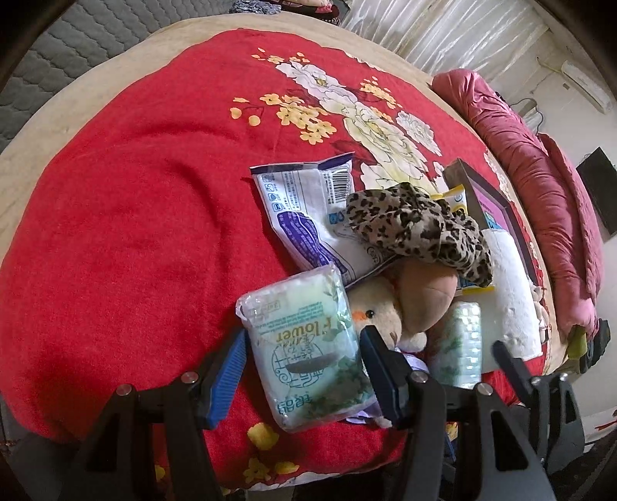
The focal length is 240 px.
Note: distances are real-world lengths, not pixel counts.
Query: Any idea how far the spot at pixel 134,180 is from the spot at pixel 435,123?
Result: It comes to 58.5 cm.
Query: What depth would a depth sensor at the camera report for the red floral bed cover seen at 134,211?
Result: About 11.6 cm from the camera.
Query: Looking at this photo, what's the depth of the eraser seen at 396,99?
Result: I can't spot any eraser.
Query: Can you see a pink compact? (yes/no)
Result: no
